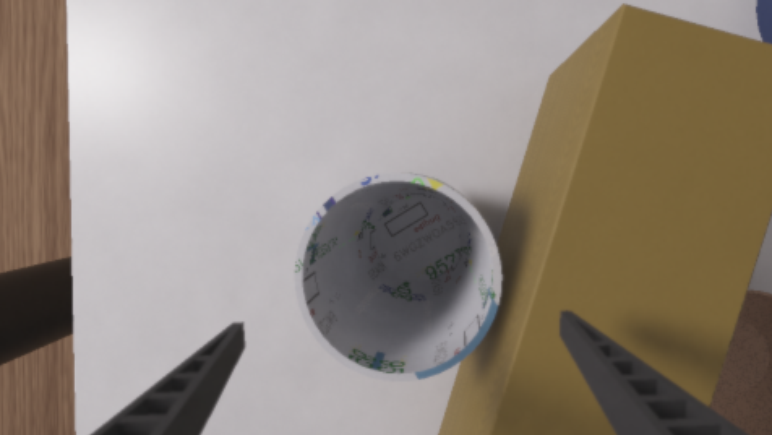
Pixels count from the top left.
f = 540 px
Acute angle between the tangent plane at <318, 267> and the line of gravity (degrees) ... 1
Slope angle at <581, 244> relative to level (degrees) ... 0
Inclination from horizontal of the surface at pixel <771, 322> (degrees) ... 39
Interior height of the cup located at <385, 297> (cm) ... 11.3
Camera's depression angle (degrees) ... 81
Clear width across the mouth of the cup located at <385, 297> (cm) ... 7.6
